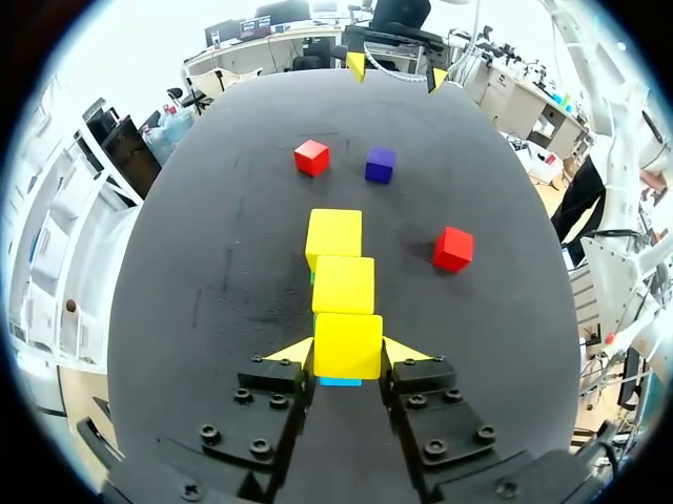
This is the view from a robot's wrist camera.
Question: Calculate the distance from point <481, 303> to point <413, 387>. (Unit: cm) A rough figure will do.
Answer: About 17 cm.

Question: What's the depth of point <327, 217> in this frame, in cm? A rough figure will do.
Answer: Roughly 13 cm from the viewpoint.

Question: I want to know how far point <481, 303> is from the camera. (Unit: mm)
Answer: The depth is 198 mm.

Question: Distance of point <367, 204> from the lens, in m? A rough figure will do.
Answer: Its depth is about 0.24 m.

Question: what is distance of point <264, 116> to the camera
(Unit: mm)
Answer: It's 331 mm away.

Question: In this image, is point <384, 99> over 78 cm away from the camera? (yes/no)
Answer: No.

